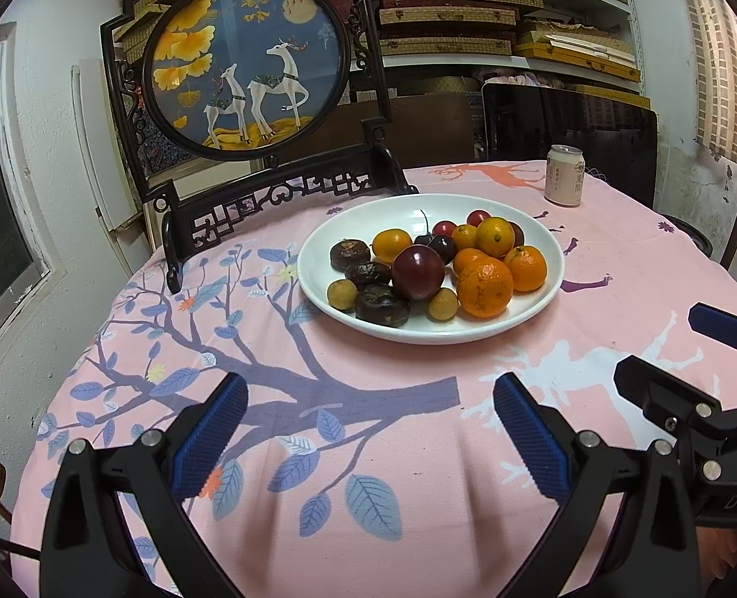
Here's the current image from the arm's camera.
Give an estimate of the distance between the spot at (609,163) and the spot at (444,469). (Unit: cm) Return JSON.
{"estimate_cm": 196.2}
Guess how far the spot at (444,469) is from the lens. (Unit: cm) Return JSON.
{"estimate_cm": 15.0}
Along the camera's depth axis, how much farther is the spot at (609,163) than the spot at (589,96) (cm)? Return JSON.
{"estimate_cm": 40.8}
